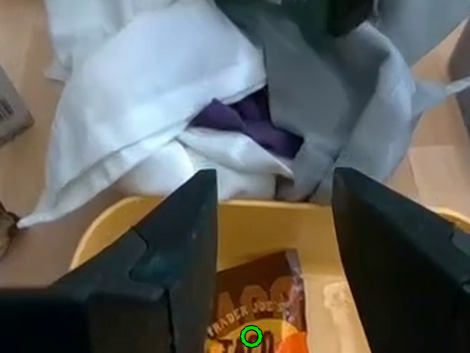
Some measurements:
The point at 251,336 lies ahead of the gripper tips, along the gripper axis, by 0.097 m.
